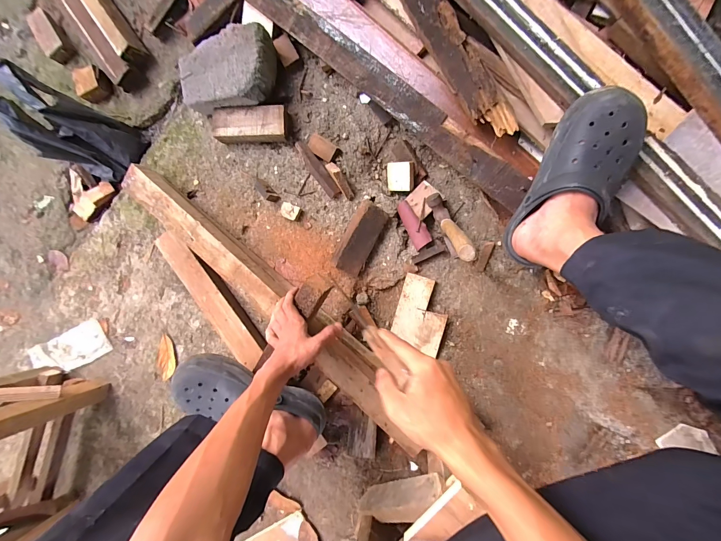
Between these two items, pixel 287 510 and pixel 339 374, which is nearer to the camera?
pixel 339 374

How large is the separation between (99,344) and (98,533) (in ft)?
2.004

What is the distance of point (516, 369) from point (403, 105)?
1.799 ft

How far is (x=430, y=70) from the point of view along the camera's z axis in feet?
2.061

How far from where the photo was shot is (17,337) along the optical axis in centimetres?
84.3

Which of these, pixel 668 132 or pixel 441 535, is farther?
pixel 668 132

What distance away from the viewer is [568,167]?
470mm

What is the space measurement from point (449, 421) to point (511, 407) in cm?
42.8

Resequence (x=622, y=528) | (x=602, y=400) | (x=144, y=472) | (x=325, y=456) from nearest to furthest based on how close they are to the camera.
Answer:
1. (x=622, y=528)
2. (x=144, y=472)
3. (x=602, y=400)
4. (x=325, y=456)

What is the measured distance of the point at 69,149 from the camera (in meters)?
0.727

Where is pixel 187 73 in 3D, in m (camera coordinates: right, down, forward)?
(-0.357, -0.409, 0.680)

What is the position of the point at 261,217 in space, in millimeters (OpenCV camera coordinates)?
(-221, -118, 735)

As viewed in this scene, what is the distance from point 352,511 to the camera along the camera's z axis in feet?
2.304

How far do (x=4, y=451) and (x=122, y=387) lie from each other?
15.45 inches

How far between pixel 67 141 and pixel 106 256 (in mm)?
264

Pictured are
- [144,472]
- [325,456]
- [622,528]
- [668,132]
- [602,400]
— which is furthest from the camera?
[325,456]

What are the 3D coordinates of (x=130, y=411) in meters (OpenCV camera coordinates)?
(-0.561, 0.342, 0.799)

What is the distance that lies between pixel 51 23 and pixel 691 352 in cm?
137.7

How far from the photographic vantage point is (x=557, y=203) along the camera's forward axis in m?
0.472

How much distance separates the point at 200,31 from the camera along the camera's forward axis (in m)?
0.719

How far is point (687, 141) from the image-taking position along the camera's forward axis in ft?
1.735

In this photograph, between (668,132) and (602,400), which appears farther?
(602,400)

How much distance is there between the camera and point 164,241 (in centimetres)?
72.9
